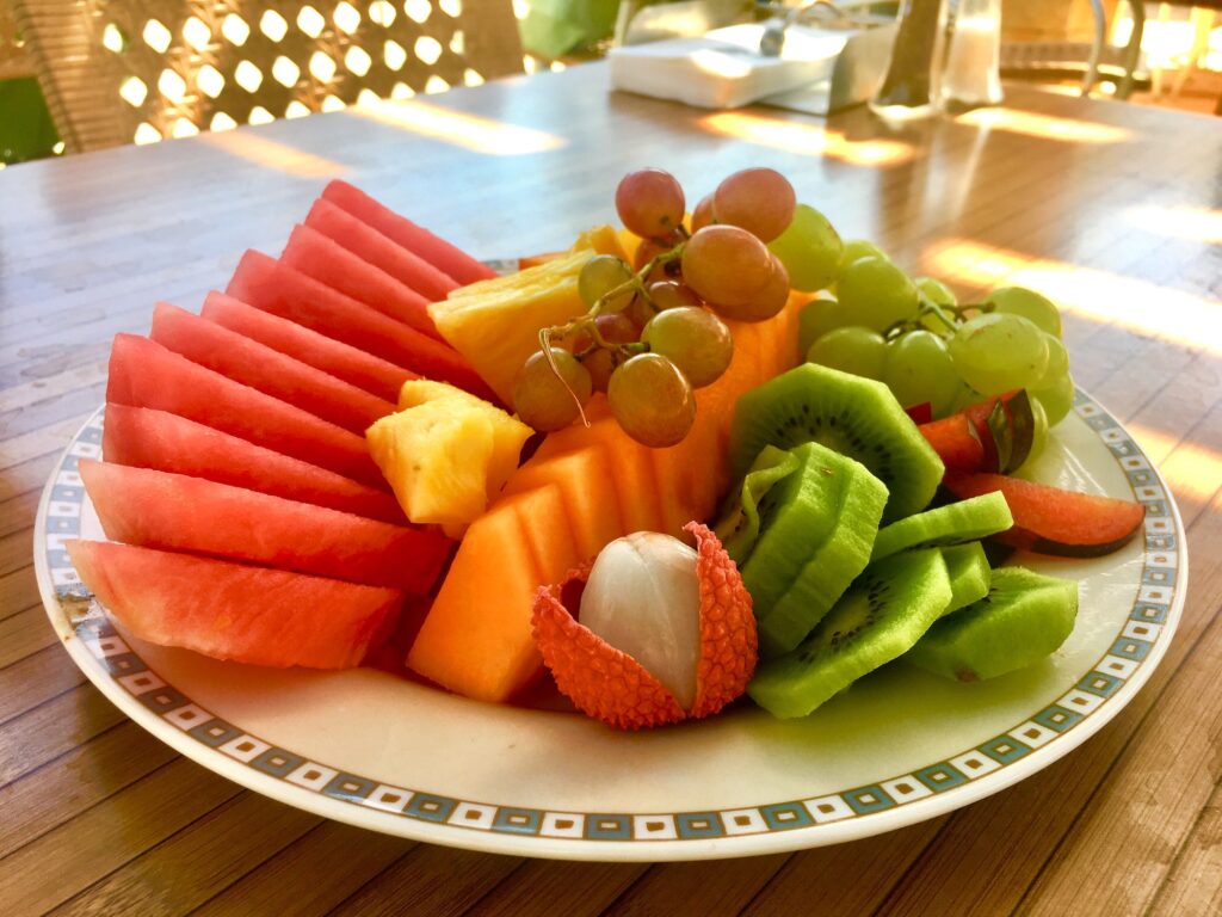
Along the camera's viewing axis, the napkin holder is 90.0 cm out.
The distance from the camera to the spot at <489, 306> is 43.7 cm.
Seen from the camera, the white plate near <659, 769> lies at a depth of 33.9 cm.
